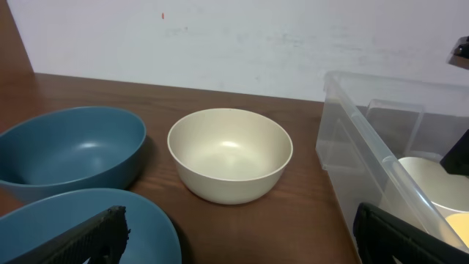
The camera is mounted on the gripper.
Teleop check — nudging the hand 700mm forward, would it still be short of the cream bowl at (230, 146)? Format: JSON
Answer: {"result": false}
How far do the fingertips need to slide left or right to match up with the cream bowl at (230, 146) in mm? Roughly is fine. Format: JSON Count right as positive.
Answer: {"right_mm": -9}
